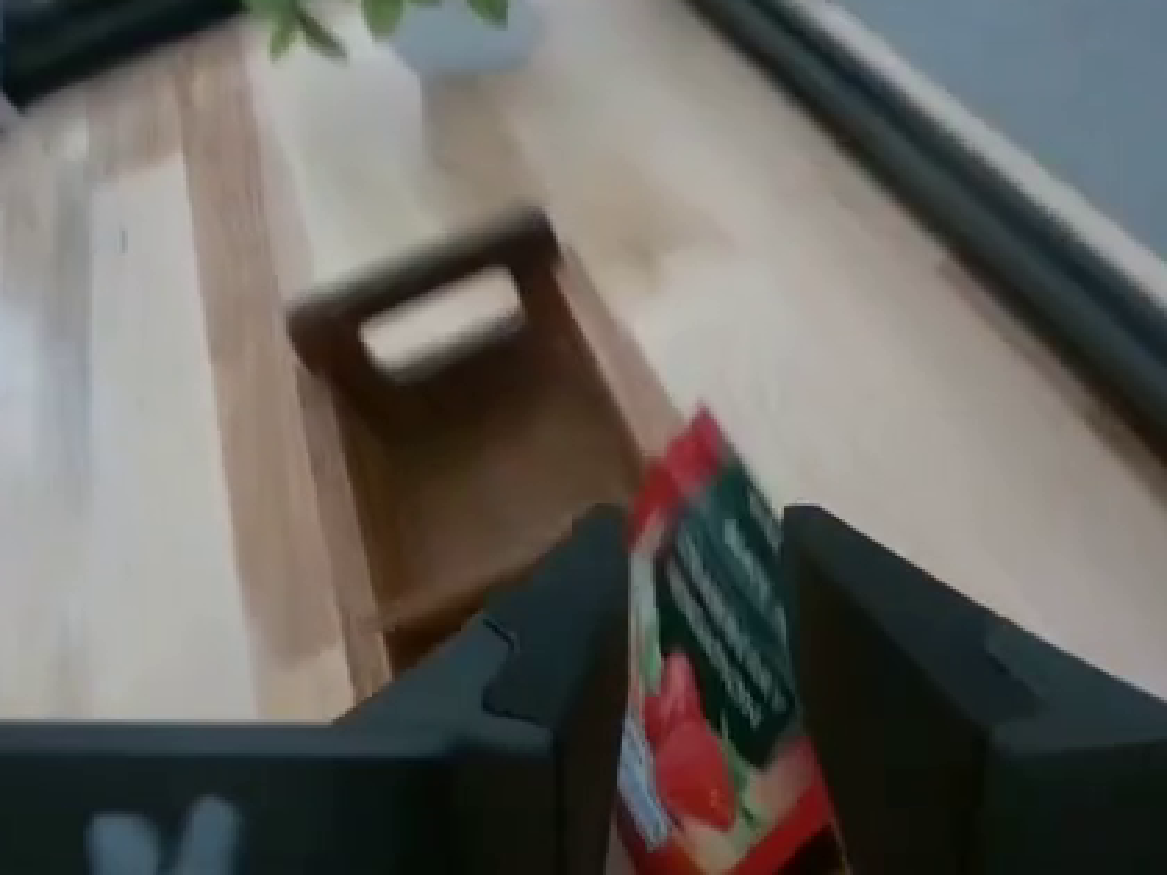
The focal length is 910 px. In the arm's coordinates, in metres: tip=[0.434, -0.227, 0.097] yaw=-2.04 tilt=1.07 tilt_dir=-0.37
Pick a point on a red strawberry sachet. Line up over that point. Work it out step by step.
Red strawberry sachet: at (718, 776)
Where the gripper would land: (736, 679)
Gap right in the image ≈ -0.004 m
Gap up in the image ≈ -0.011 m
Image right, in the arm's axes = (cos(yaw), sin(yaw)) = (cos(-2.04), sin(-2.04)) = (-0.452, -0.892)
Image up, in the arm's axes = (-sin(yaw), cos(yaw)) = (0.892, -0.452)
Move = gap right · image right + gap up · image up = -0.004 · (-0.452, -0.892) + (-0.011) · (0.892, -0.452) = (-0.008, 0.009) m
New position = tip + move = (0.434, -0.227) + (-0.008, 0.009) = (0.426, -0.218) m
Length of the move = √((-0.008)² + 0.009²) = 0.012 m
Lined up before the move (within 0.02 m)? 0.012 < 0.02, so yes
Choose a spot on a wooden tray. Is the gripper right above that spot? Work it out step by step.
Wooden tray: at (479, 443)
Where the gripper would land: (736, 679)
Gap right in the image ≈ -0.069 m
Gap up in the image ≈ 0.096 m
Image right, in the arm's axes = (cos(yaw), sin(yaw)) = (cos(-2.04), sin(-2.04)) = (-0.452, -0.892)
Image up, in the arm's axes = (-sin(yaw), cos(yaw)) = (0.892, -0.452)
Move = gap right · image right + gap up · image up = -0.069 · (-0.452, -0.892) + 0.096 · (0.892, -0.452) = (0.117, 0.018) m
New position = tip + move = (0.434, -0.227) + (0.117, 0.018) = (0.551, -0.209) m
Length of the move = √(0.117² + 0.018²) = 0.118 m
Lined up (within 0.02 m)? 0.118 ≥ 0.02, so no
